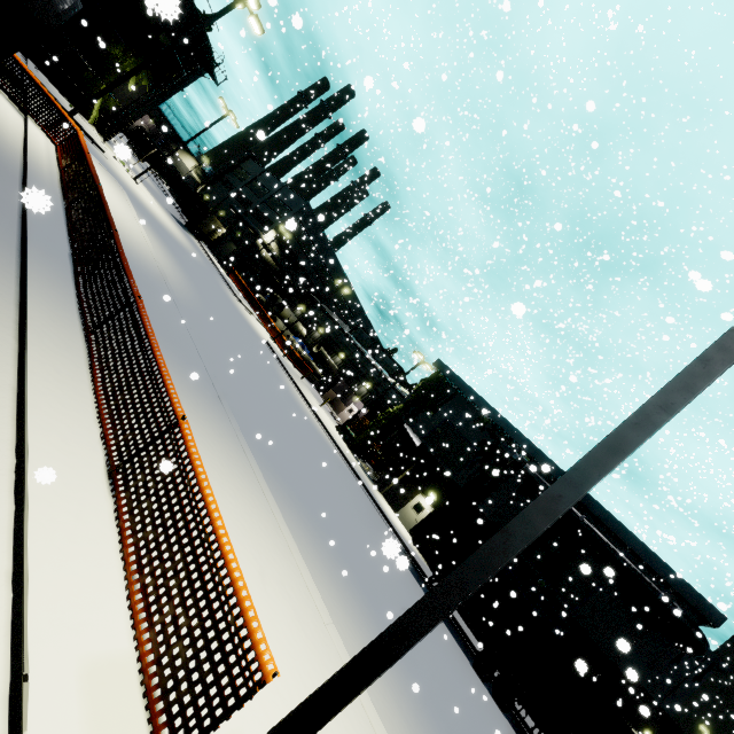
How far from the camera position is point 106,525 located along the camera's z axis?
390 centimetres

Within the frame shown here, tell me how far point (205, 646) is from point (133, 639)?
74 cm

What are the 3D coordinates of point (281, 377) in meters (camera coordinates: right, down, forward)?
(-6.20, 0.79, 26.64)

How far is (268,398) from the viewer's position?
1755 cm

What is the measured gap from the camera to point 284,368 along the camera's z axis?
102 ft

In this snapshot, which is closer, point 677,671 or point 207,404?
point 207,404

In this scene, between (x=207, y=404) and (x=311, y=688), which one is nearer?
(x=311, y=688)

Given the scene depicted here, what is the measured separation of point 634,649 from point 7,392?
2766cm

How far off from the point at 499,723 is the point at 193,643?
1589cm

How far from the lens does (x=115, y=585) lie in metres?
3.50

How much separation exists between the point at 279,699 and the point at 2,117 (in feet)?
55.4

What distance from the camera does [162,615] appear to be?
337cm

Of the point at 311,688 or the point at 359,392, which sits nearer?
the point at 311,688

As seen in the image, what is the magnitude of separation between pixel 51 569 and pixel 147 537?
0.85 metres

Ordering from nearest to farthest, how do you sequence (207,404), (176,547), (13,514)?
(13,514)
(176,547)
(207,404)

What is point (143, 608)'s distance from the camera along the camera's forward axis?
344cm

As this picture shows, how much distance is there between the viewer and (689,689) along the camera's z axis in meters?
37.6

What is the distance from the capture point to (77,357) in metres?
5.59

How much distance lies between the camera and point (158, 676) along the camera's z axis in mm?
3107

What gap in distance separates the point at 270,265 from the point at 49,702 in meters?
55.7

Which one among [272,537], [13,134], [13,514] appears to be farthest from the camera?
[13,134]

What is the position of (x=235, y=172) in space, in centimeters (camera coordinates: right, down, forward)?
(-2301, -3407, 6431)

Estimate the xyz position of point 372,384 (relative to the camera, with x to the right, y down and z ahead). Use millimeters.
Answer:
(621, 2139, 44156)
